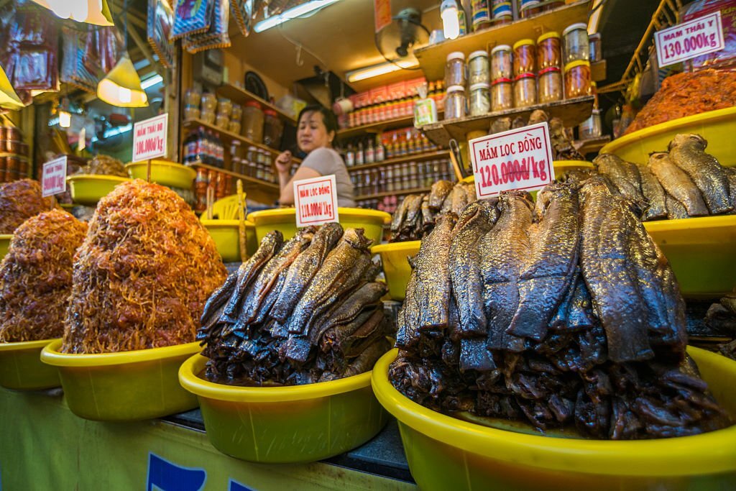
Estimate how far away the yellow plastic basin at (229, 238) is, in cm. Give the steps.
Endpoints: (203, 225), (254, 226)
Actual size ≈ 28.2 cm
Apparent size = √((254 - 203)² + (226 - 225)²) = 51 px
Focal length ≈ 380 px
Distance = focal length · actual size / apparent size = 380 · 28.2 / 51 = 210.1 cm
